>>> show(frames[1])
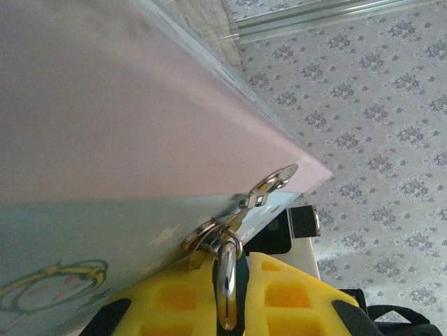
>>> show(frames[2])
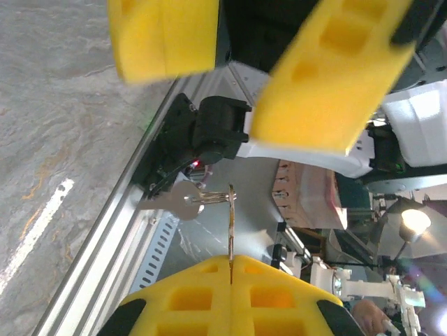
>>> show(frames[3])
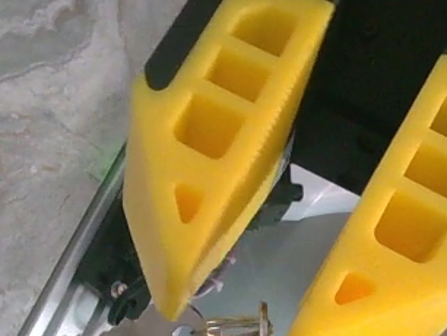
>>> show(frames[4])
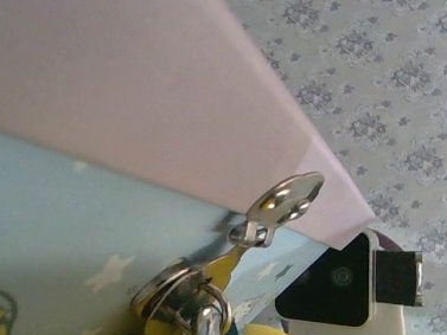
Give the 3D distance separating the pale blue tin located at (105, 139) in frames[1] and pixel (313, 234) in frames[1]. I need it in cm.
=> 18.5 centimetres
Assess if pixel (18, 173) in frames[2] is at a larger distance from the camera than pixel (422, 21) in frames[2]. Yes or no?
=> Yes
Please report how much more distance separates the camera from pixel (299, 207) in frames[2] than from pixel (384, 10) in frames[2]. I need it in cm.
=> 69.8 centimetres
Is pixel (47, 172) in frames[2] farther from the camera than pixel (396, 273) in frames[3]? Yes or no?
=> Yes
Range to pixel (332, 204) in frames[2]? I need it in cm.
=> 69.9 centimetres
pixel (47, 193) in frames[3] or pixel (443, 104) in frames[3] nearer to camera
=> Pixel (443, 104) in frames[3]
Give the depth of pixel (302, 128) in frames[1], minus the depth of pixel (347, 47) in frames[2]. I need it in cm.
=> 59.5 centimetres
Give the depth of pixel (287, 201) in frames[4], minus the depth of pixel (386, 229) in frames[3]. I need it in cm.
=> -2.2 centimetres
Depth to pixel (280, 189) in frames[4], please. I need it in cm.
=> 7.6 centimetres
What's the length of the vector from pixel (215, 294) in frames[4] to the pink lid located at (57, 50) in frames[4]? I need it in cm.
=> 5.1 centimetres
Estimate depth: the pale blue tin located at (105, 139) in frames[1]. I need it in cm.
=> 4.2 centimetres
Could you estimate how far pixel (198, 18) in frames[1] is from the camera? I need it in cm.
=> 41.1 centimetres
